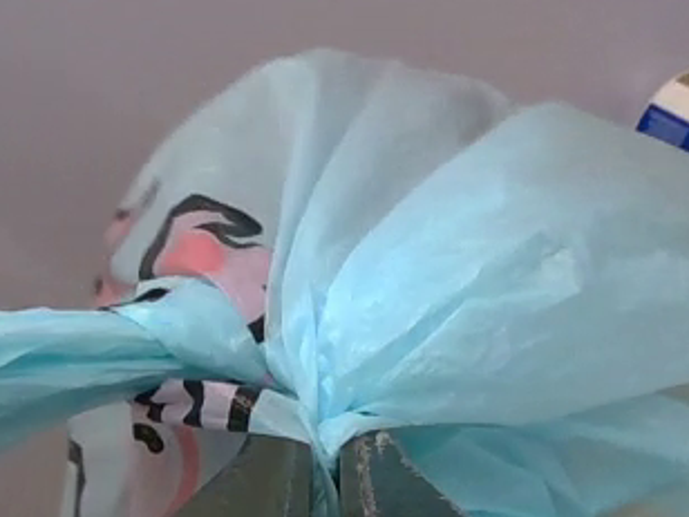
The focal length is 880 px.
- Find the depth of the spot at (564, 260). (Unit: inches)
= 5.2
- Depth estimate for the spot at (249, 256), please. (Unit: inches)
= 5.4
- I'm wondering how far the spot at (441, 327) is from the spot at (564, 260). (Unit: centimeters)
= 2.3
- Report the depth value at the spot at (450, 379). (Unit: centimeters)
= 12.2
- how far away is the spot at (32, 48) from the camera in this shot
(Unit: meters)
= 0.411
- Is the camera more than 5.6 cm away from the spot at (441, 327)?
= yes
